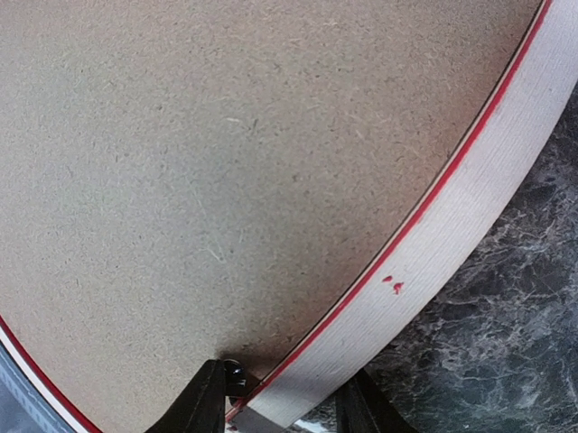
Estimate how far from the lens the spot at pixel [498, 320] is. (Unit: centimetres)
7.9 centimetres.
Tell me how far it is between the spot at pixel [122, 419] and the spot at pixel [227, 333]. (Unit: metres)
0.105 metres.
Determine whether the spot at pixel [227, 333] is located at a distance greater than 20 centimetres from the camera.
No.
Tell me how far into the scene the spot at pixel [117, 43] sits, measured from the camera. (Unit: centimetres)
9.7 centimetres.
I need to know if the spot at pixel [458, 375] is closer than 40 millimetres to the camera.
No.
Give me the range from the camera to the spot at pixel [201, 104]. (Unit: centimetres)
9.2 centimetres.
